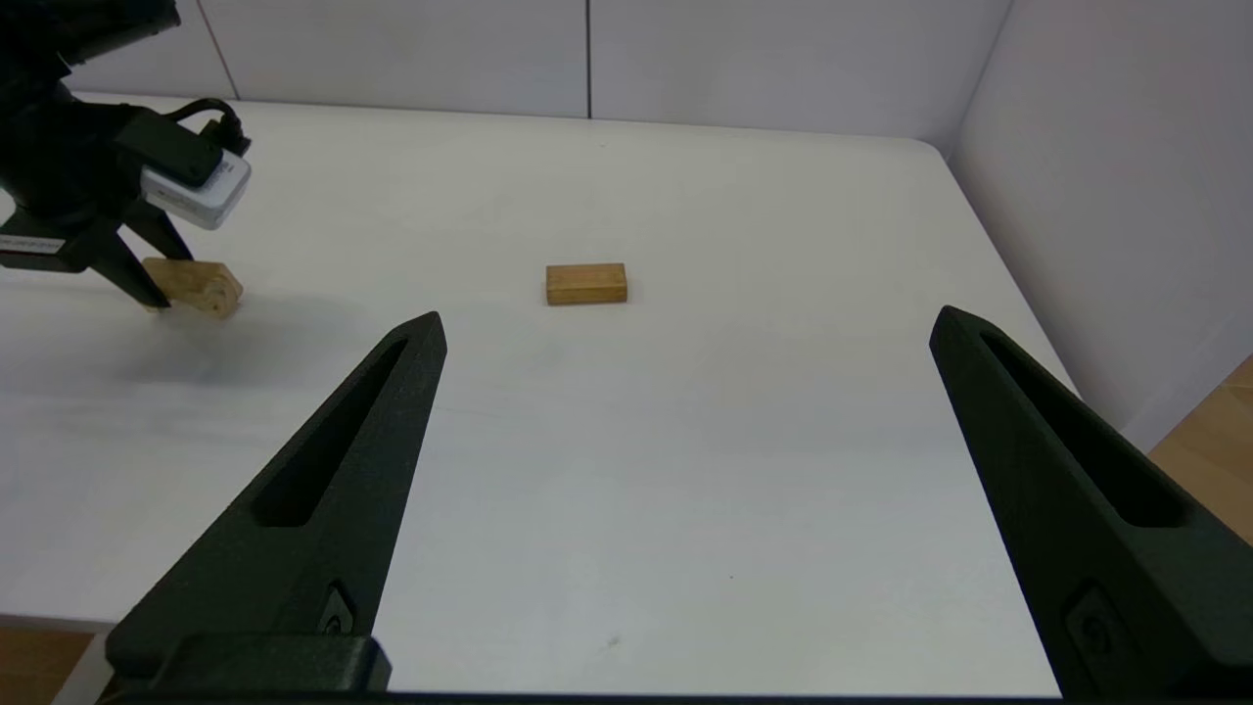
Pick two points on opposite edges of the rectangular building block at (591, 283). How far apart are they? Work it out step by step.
Real size: about 5.8 cm
Opposite edges: (546, 286), (627, 282)
Size in the image = sqrt((627 - 546)^2 + (286 - 282)^2) = 81 px
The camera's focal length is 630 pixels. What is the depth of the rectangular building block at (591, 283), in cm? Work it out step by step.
Distance = focal length * real size / size in the image = 630 * 5.8 / 81 = 45.1 cm
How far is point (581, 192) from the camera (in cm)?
56.6
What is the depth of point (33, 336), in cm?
42.6
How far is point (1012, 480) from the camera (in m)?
0.093
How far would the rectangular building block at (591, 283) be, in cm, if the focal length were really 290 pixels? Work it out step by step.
Distance = focal length * real size / size in the image = 290 * 5.8 / 81 = 20.8 cm
